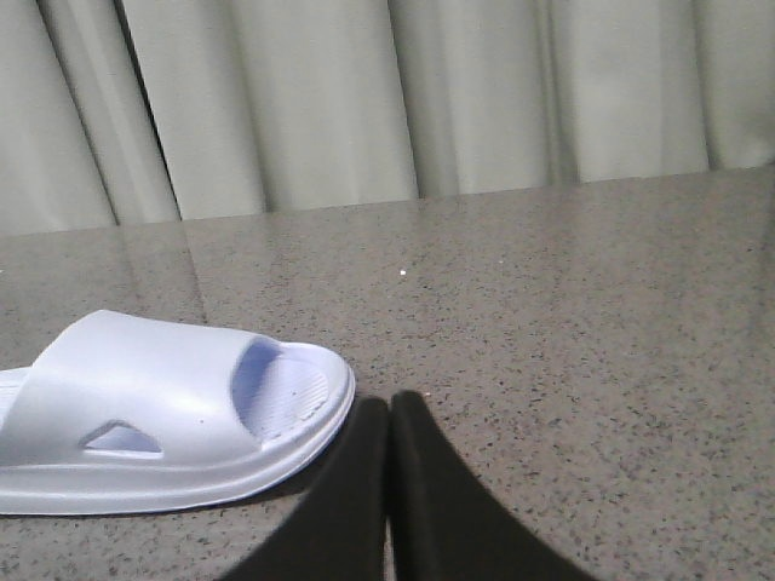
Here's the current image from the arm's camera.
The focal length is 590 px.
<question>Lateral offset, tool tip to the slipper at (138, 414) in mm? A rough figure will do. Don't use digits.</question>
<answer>Ninety-seven millimetres left</answer>
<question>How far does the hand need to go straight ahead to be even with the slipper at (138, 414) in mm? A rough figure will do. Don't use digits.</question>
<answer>One hundred millimetres</answer>
